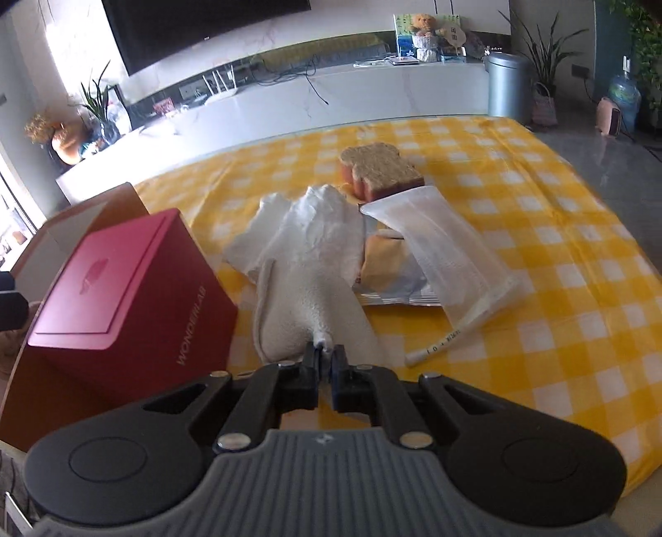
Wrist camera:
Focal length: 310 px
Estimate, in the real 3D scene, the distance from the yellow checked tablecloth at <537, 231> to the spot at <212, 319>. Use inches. 12.5 inches
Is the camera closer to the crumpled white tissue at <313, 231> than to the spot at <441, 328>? no
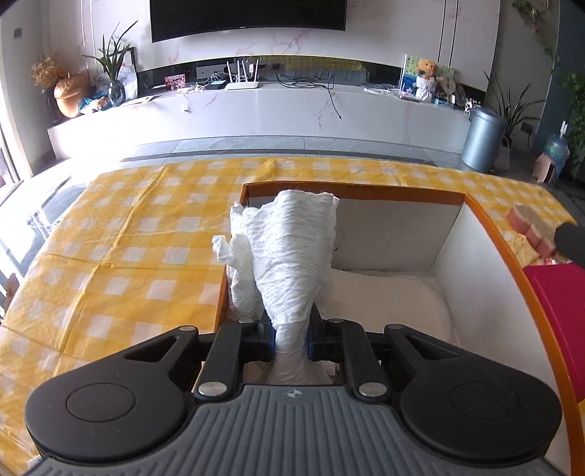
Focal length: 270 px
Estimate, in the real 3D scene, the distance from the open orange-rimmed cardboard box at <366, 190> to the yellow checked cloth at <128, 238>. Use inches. 12.1 inches
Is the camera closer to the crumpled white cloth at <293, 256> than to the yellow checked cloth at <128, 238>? yes
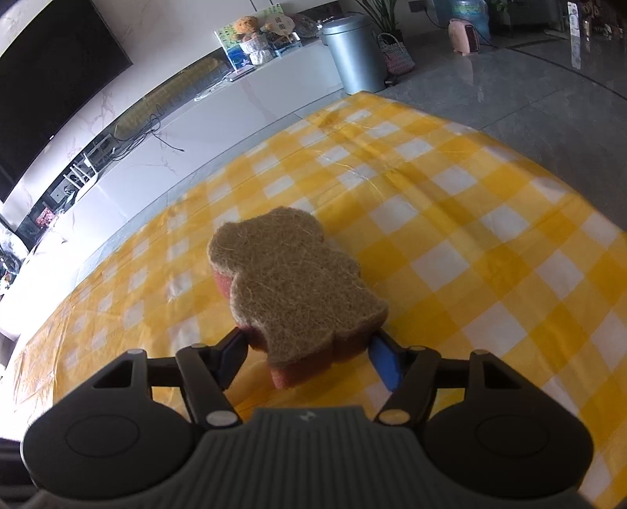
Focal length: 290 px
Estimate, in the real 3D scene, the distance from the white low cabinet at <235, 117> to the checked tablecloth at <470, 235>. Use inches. 54.9 inches
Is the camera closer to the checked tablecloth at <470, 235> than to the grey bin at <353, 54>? yes
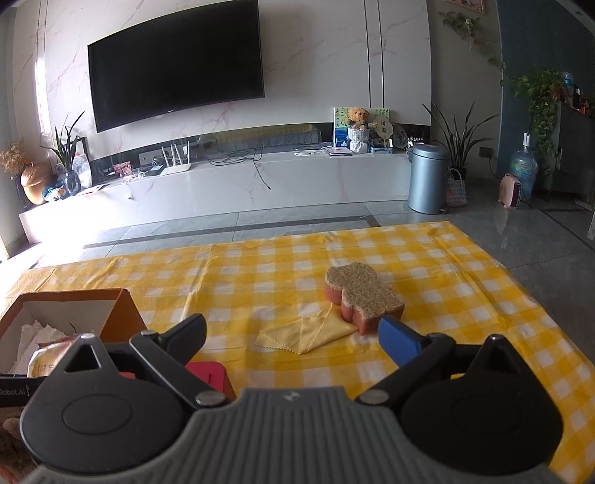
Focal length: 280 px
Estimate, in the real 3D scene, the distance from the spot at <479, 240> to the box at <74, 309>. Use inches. 62.9 inches
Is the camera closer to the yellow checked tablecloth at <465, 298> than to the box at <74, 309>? no
